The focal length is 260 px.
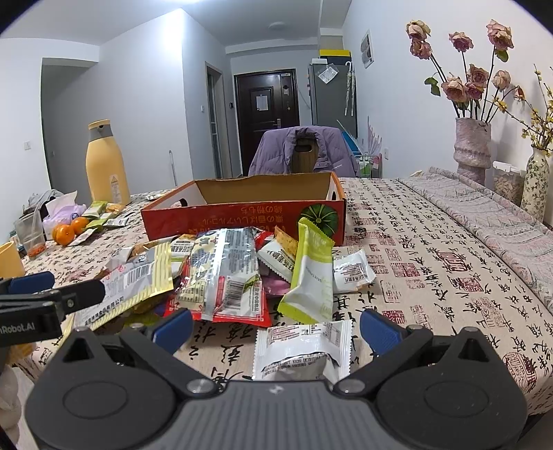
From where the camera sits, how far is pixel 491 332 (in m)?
0.177

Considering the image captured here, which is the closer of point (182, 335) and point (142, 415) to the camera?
point (142, 415)

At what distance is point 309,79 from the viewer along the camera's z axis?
266.1cm

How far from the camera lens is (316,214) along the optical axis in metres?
0.349

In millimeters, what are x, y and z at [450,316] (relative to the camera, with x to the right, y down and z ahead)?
(173, 66, 210)

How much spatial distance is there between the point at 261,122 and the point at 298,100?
82.0cm

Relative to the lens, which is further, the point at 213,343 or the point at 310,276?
the point at 310,276

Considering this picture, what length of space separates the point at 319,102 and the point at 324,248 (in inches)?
122.16

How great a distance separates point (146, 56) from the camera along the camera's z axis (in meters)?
2.147

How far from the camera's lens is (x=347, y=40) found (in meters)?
2.487

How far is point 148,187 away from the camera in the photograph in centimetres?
290.1

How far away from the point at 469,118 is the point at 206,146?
3275 mm

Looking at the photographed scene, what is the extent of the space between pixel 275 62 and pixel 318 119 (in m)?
2.155

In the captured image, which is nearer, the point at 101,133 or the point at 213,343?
the point at 213,343

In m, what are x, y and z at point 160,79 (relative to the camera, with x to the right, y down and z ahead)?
(-1.365, -2.001, 2.300)

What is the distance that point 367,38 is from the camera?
5.358 feet

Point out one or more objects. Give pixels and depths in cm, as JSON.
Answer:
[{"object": "white packet", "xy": [300, 350], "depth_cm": 16.4}, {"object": "tablecloth", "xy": [431, 277], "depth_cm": 27.3}]

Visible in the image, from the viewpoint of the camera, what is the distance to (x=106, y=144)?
640mm
